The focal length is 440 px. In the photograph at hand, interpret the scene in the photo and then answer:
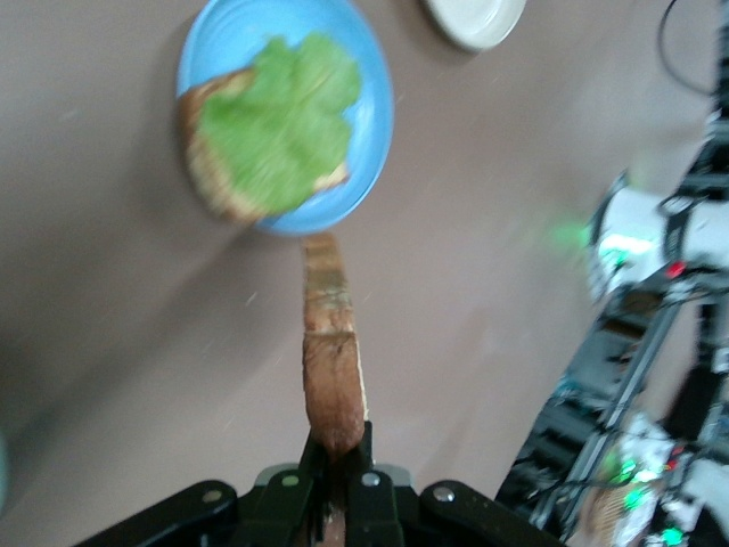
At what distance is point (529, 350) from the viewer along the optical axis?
76.1 cm

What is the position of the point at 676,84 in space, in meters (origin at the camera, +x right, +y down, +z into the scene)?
(0.617, -0.387, 0.877)

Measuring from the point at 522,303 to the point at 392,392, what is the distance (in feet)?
0.926

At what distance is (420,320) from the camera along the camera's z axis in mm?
565

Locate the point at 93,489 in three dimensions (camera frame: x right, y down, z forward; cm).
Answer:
(-22.6, 17.4, 36.0)

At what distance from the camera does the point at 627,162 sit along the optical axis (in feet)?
2.710

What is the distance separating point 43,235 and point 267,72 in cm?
19.3

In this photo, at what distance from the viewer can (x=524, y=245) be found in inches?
26.56

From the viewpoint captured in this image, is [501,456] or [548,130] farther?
[501,456]

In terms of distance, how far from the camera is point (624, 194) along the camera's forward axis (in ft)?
2.713

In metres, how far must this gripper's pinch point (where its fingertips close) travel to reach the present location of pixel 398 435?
0.456

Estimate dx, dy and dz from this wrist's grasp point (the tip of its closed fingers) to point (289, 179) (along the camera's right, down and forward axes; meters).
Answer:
(-0.051, -0.140, 0.182)

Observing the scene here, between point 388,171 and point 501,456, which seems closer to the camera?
point 388,171

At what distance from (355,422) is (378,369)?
0.406 meters

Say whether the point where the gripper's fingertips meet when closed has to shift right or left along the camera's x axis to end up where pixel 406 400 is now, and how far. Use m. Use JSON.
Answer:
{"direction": "right", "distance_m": 0.061}

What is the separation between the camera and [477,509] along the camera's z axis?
10.3cm

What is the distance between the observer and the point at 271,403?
452mm

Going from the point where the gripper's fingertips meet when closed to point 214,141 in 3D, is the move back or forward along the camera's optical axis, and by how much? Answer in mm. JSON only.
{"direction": "forward", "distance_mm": 139}

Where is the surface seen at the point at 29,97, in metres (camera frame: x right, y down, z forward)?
(-0.216, -0.115, 0.279)

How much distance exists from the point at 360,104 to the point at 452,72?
0.148 m

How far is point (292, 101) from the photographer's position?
33.8 centimetres

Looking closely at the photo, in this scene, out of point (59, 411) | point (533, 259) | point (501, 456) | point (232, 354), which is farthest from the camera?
point (501, 456)

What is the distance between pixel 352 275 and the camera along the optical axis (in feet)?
1.566

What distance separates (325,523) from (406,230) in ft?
1.326

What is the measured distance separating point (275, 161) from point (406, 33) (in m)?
0.221

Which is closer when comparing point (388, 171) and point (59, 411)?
point (59, 411)

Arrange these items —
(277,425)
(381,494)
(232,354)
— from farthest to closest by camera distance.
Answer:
(277,425)
(232,354)
(381,494)
